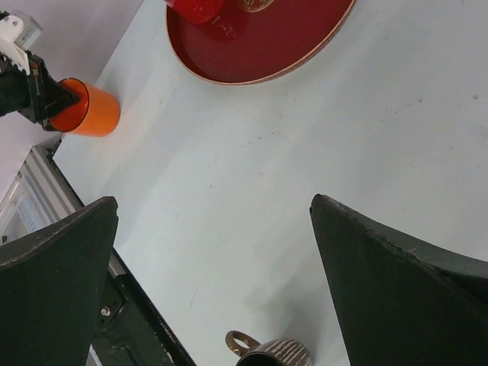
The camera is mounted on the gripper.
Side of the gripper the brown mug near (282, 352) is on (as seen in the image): right
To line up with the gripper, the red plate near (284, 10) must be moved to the left in this image.
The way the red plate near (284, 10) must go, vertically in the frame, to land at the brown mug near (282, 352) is down.
